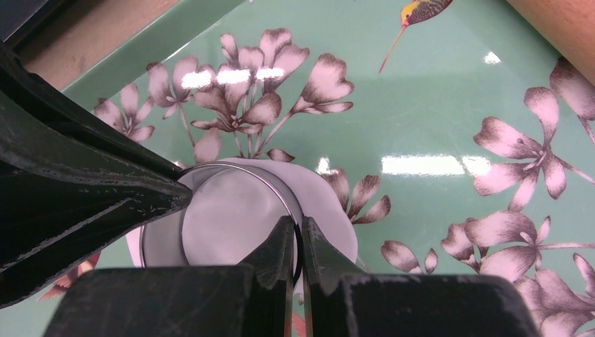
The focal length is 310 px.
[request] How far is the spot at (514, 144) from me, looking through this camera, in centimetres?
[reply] 15.4 cm
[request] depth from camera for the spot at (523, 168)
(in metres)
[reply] 0.154 m
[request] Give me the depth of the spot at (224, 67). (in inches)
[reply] 7.0 in
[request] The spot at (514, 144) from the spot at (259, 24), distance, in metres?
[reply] 0.152 m
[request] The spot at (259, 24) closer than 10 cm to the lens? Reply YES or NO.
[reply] NO
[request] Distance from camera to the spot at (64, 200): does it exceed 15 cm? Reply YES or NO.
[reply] NO
